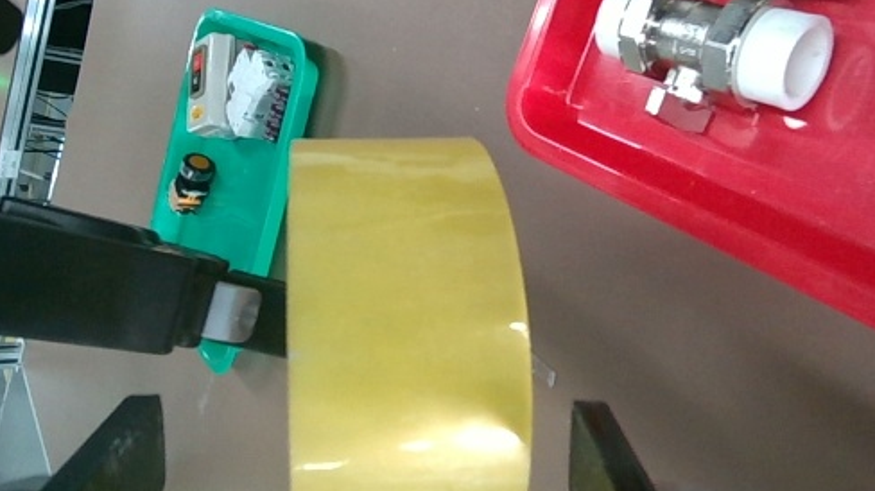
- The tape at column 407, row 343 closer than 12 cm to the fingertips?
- Yes
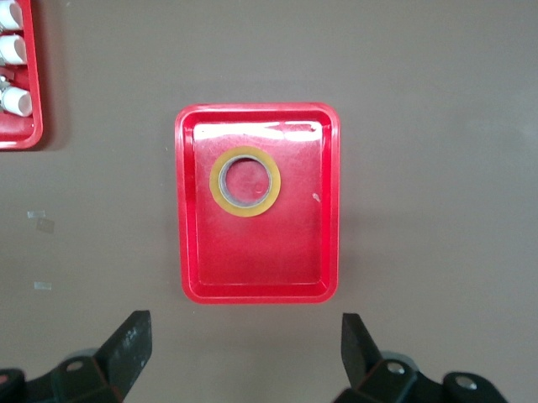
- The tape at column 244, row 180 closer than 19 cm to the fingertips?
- No
